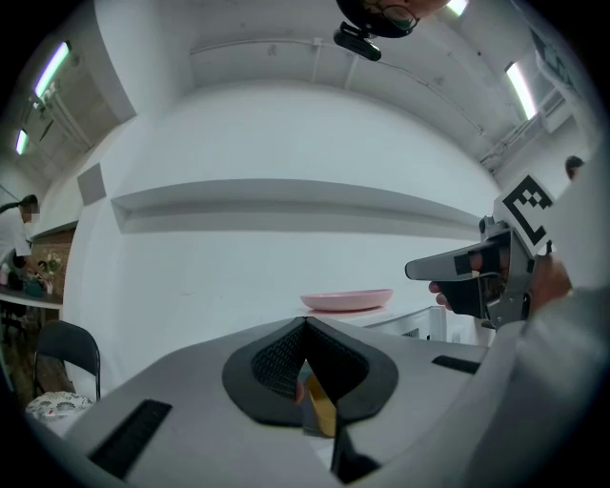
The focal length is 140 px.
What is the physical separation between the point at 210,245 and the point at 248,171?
0.366 meters

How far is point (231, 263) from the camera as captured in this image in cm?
56.8

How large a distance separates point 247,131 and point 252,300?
84.7cm

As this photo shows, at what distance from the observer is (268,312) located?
53.0cm

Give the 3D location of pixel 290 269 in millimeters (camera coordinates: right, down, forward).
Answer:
(-62, 106, 596)

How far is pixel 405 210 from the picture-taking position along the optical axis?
77.1cm

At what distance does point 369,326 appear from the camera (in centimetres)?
17.1

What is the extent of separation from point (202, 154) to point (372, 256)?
97.0 centimetres

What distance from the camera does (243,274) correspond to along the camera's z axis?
563mm

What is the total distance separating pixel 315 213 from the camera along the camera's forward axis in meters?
0.695

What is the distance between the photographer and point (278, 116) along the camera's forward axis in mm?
702

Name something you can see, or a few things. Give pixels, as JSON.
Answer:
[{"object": "container", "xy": [322, 410]}]

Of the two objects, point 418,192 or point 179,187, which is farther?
point 418,192

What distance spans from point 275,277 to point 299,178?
416 millimetres

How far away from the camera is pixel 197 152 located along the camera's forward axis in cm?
54.8

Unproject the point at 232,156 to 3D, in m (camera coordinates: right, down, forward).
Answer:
(-0.330, -0.397, 0.553)

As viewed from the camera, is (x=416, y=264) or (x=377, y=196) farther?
(x=377, y=196)

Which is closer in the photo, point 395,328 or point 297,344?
point 297,344
